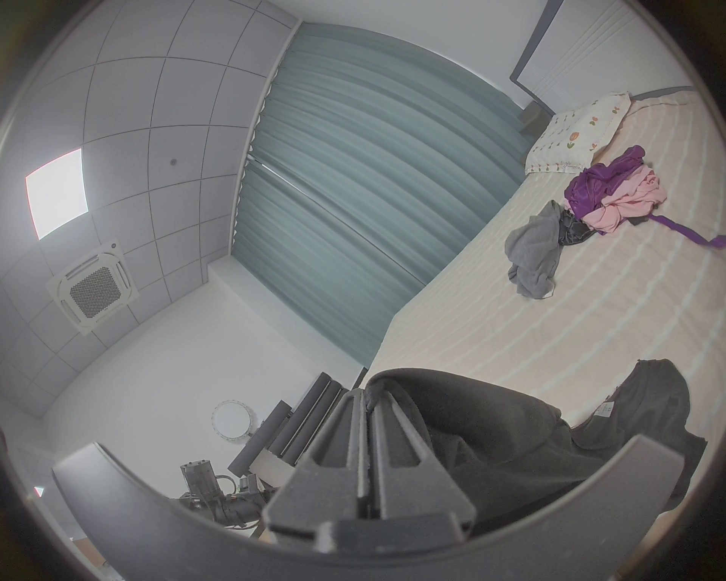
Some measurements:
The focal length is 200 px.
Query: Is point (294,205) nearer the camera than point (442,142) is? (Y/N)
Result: N
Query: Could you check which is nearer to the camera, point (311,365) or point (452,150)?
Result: Point (452,150)
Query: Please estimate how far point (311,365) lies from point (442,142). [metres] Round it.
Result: 2.8 m
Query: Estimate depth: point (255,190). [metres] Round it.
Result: 2.1 m
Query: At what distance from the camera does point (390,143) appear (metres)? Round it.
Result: 1.4 m
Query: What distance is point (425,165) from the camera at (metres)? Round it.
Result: 1.4 m
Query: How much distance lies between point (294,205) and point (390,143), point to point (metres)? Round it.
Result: 1.2 m
